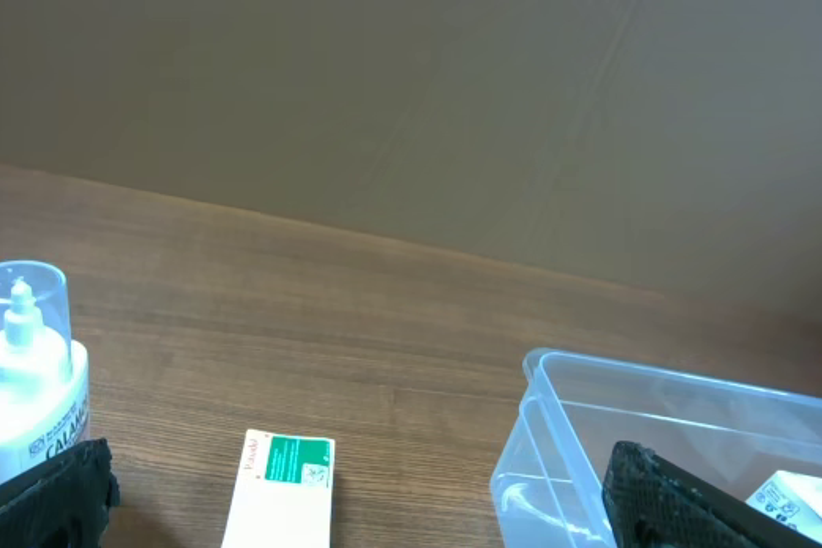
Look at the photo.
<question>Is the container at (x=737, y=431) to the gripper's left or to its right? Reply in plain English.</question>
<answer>Pretty sure it's right.</answer>
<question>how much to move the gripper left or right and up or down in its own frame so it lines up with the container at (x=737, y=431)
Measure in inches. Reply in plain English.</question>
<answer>It's 9.3 inches right and 5.9 inches down in the gripper's frame.</answer>
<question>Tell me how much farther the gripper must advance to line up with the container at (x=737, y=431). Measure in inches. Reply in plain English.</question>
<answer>Approx. 6.9 inches.</answer>
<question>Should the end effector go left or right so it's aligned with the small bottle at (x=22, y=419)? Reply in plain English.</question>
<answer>Looks like left.</answer>
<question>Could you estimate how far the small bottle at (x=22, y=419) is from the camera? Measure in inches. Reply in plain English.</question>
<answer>About 7.3 inches from the camera.</answer>
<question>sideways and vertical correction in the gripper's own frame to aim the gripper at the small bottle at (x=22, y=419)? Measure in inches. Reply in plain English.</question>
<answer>It's 4.9 inches left and 2.1 inches down.</answer>
